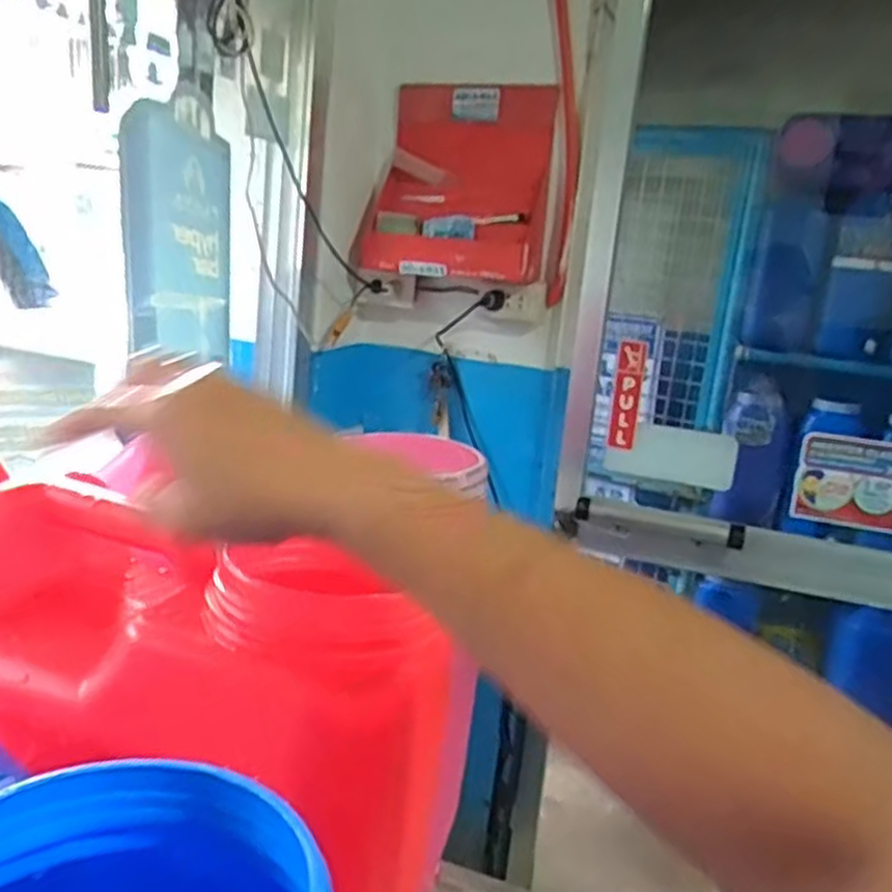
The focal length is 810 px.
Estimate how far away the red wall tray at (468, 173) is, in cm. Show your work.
Edges: (366, 208), (547, 207)
Actual span ≈ 32.5 cm
Span in pixels = √((547 - 366)² + (208 - 207)²) = 181 px
Distance from the camera = focal length × actual span / span in pixels = 810 × 32.5 / 181 = 145.4 cm
